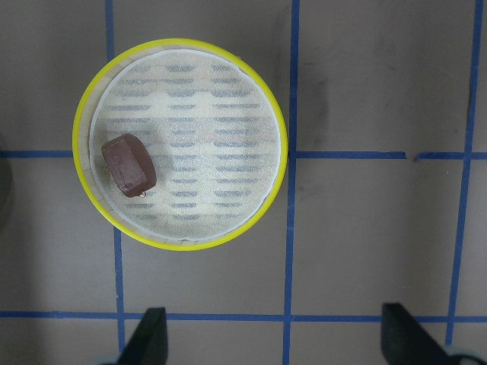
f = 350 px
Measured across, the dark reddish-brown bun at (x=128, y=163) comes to 4 centimetres.
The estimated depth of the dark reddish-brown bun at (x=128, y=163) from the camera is 36 centimetres.
